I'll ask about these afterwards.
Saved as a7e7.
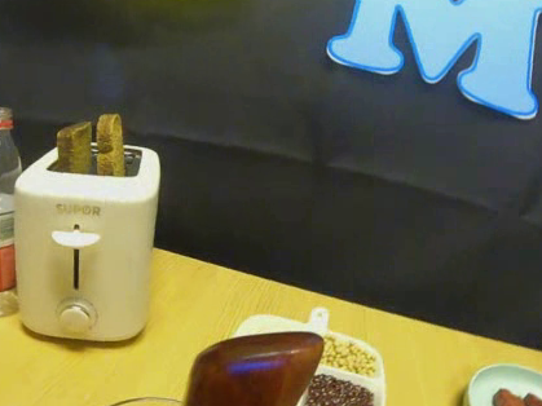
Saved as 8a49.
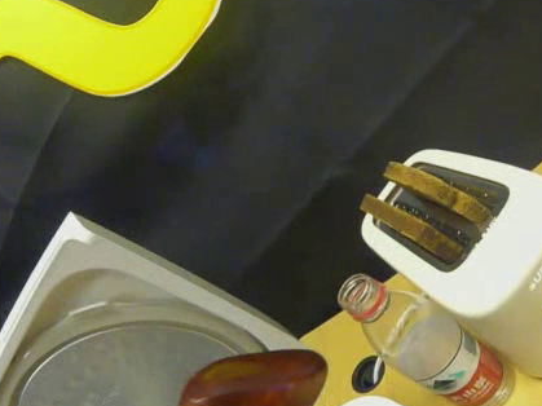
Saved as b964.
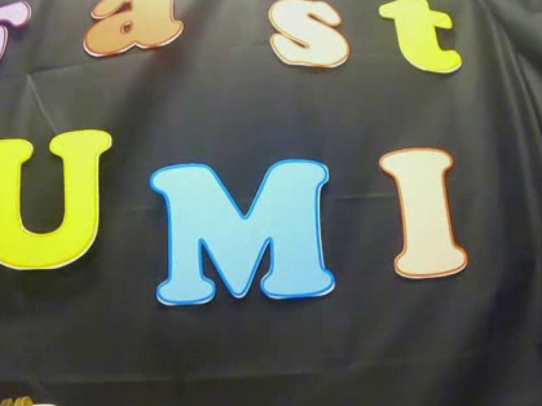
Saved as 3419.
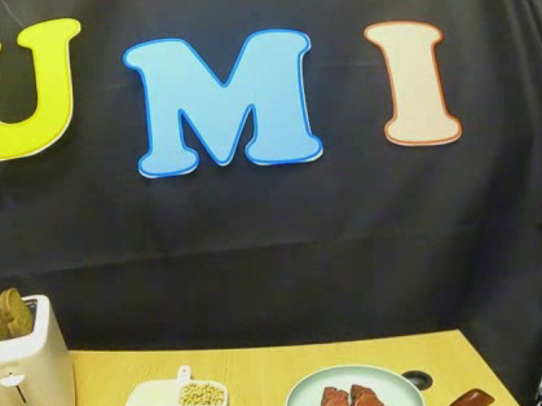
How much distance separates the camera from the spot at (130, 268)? 742 mm
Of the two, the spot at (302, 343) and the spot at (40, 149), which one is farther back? The spot at (302, 343)
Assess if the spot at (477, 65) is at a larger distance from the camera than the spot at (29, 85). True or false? True
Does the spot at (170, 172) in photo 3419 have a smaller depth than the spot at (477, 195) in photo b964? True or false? True
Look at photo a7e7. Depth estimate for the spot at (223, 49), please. 559 mm
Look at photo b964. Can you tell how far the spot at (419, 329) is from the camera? 766 mm
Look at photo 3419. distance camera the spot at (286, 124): 754 mm
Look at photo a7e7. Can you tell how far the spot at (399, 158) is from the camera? 577 mm
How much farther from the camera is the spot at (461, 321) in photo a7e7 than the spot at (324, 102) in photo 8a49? 118 mm
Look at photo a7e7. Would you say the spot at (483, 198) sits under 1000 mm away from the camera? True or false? True
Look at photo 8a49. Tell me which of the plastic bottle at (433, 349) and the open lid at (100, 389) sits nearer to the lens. The open lid
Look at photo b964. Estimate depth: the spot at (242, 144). 810 mm
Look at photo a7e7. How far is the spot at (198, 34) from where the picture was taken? 555 mm
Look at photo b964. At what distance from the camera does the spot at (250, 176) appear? 797 mm
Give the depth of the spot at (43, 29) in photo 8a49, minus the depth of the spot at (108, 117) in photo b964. -342 mm
